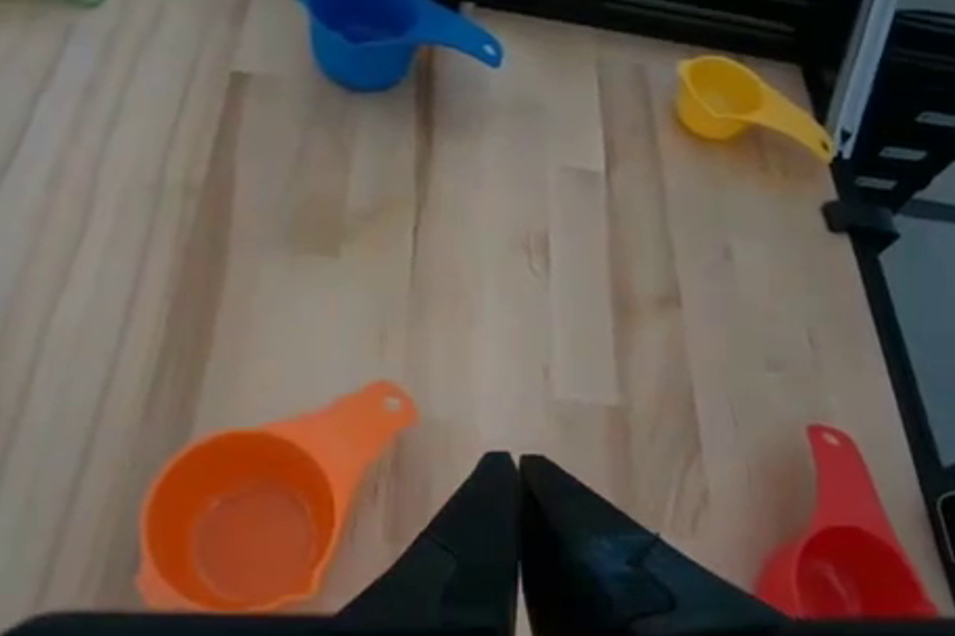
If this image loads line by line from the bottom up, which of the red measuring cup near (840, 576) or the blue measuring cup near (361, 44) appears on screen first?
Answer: The red measuring cup
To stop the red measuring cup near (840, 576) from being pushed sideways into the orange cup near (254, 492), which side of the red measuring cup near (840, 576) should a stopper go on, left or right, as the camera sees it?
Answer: Left
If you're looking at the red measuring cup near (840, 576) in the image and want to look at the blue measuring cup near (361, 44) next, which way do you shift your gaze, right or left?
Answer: Left
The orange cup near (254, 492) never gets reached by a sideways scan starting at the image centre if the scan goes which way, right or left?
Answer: Right
